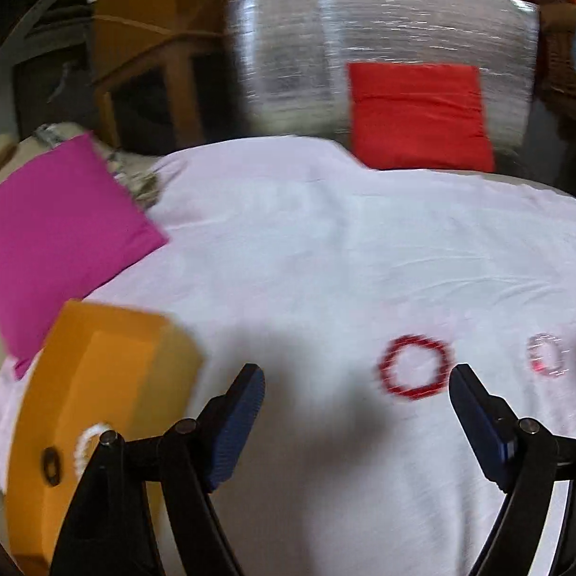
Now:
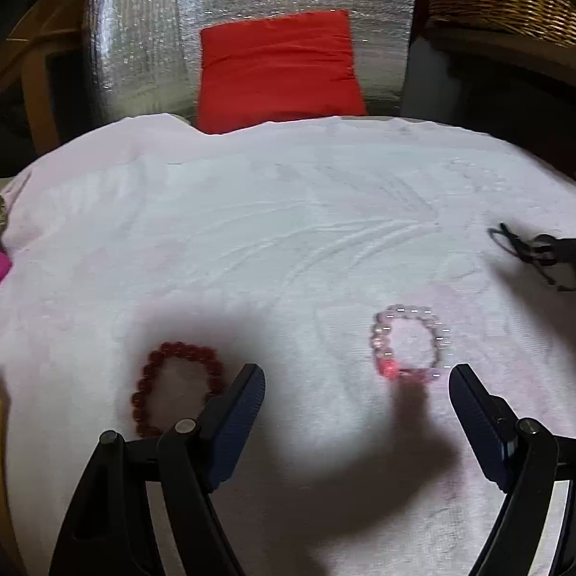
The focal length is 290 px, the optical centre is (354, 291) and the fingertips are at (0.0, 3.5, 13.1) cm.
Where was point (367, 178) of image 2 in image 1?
[516, 243]
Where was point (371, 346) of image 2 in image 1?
[531, 354]
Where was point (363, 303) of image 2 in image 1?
[525, 329]
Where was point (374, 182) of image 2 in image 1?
[521, 248]
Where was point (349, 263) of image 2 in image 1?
[516, 305]
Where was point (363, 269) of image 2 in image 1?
[524, 310]
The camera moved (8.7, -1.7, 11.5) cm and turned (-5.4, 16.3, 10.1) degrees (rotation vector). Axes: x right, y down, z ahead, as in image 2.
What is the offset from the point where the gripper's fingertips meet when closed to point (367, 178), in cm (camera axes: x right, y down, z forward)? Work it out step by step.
Match in image 1: (516, 243)
Lens distortion: too large to triangulate
Depth ≈ 27.7 cm
Right of the camera ≈ 1.4 cm
Down from the camera ≈ -11.5 cm
Offset = (right, down, depth) - fingertips = (1.4, -11.5, 27.7) - (0.0, 3.5, 13.1) = (1.4, -15.0, 14.6) cm
Would the fingertips close on that exact spot? no
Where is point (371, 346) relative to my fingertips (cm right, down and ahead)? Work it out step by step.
Match in image 1: (531, 354)
Lens distortion: too large to triangulate
Depth ≈ 15.0 cm
Right of the camera = (x - centre x) × depth / focal length = (371 - 354) × 15.0 / 290 = 0.9 cm
Down from the camera = (y - centre y) × depth / focal length = (346 - 291) × 15.0 / 290 = 2.8 cm
Offset = (right, down, depth) - fingertips = (0.9, 2.8, 15.0) - (0.0, 3.5, 13.1) = (0.9, -0.7, 1.9) cm
Would the fingertips close on that exact spot? no
